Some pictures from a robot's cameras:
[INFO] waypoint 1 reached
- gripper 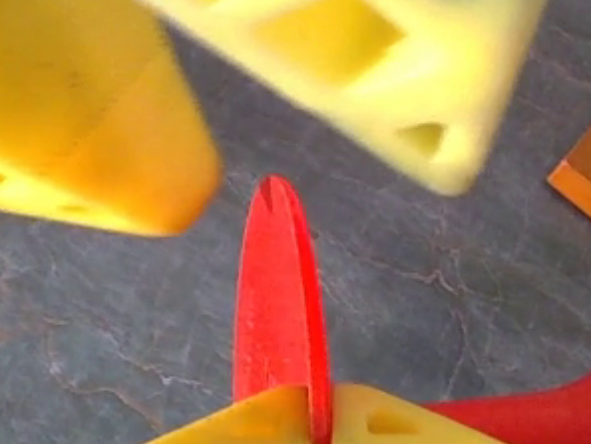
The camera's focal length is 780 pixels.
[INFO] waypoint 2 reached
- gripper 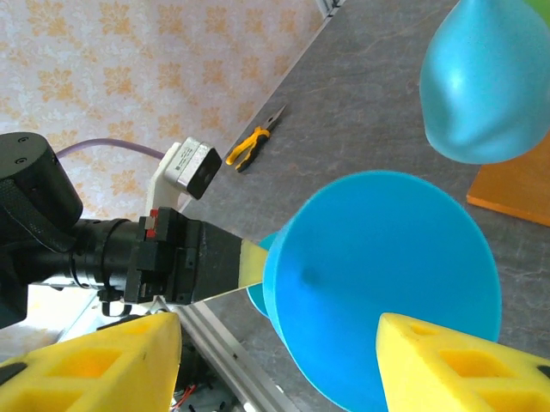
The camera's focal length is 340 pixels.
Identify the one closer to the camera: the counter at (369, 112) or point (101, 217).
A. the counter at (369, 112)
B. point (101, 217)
A. the counter at (369, 112)

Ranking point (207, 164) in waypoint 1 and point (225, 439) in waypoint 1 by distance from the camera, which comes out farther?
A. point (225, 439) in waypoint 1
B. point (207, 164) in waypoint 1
B. point (207, 164) in waypoint 1

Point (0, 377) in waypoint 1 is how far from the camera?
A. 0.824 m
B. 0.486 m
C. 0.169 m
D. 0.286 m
D. 0.286 m

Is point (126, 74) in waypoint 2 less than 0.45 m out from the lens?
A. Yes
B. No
B. No

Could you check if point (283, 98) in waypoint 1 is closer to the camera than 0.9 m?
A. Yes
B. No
A. Yes

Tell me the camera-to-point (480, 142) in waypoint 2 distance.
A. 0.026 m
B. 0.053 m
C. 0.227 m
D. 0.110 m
C. 0.227 m

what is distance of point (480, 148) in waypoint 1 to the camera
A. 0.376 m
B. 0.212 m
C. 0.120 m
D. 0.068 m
D. 0.068 m

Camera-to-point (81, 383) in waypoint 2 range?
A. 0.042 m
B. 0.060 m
B. 0.060 m

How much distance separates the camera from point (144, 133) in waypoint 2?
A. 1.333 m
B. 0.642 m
B. 0.642 m

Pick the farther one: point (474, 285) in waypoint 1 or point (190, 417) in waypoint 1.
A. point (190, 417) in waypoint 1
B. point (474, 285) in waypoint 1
B. point (474, 285) in waypoint 1

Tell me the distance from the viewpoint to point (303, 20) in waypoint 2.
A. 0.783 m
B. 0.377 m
A. 0.783 m

